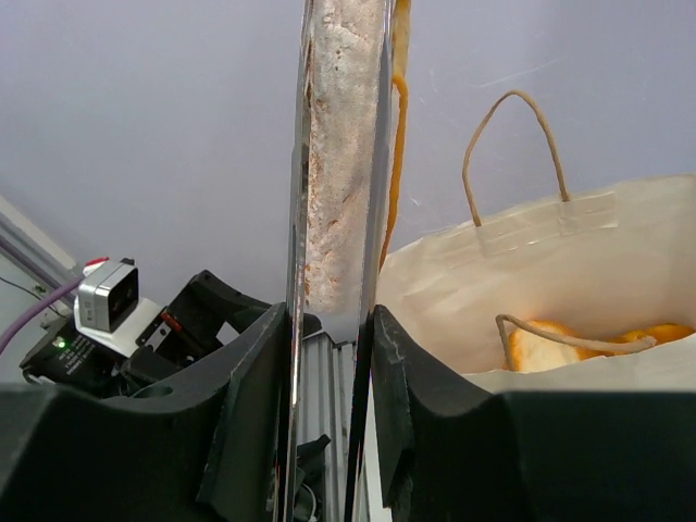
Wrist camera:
At what distance from the camera does the spot at 238,137 appear?
Answer: 566 mm
For this photo, is the spot at 363,317 or the spot at 281,66 closer to the camera?
Answer: the spot at 363,317
Estimate the distance between the camera and the spot at 209,160.
Answer: 585 mm
